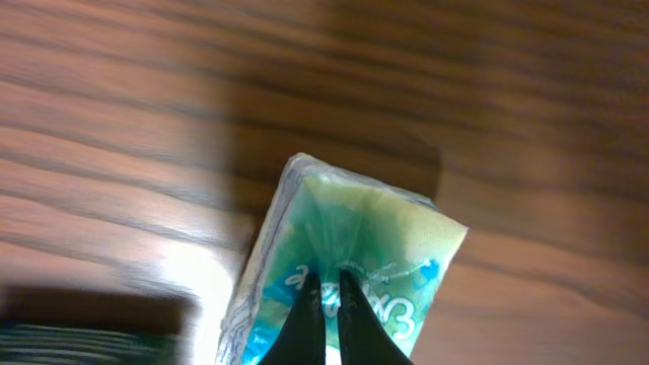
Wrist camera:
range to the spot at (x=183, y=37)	9.4 cm
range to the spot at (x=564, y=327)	13.6 cm
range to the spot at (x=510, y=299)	12.9 cm
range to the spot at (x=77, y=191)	9.9 cm
